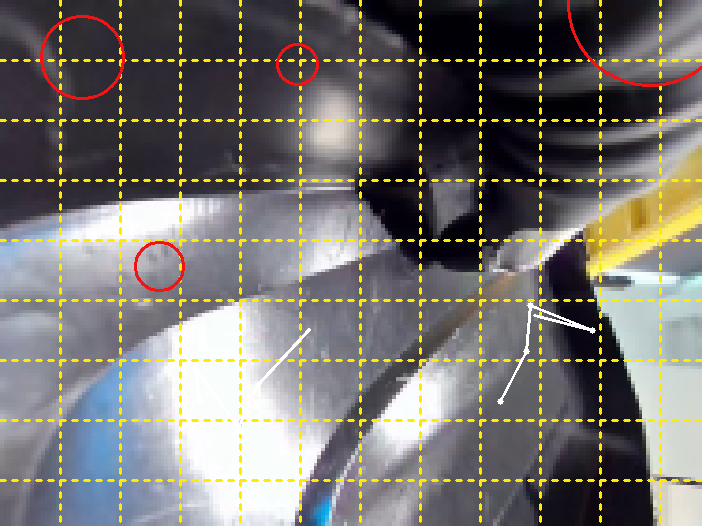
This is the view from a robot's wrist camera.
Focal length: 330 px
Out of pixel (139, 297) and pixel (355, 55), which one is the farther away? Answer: Farther: pixel (139, 297)
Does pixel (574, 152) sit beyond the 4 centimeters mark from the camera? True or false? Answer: True
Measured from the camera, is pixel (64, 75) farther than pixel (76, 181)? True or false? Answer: False
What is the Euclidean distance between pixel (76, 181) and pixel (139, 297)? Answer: Close to 4.0 centimeters.
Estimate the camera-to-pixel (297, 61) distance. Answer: It's roughly 8.4 centimeters from the lens.
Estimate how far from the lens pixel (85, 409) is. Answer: Roughly 8.3 centimeters.
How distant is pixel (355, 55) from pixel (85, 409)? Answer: I get 10.8 centimeters.
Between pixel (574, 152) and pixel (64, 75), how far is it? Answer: About 13.0 centimeters.
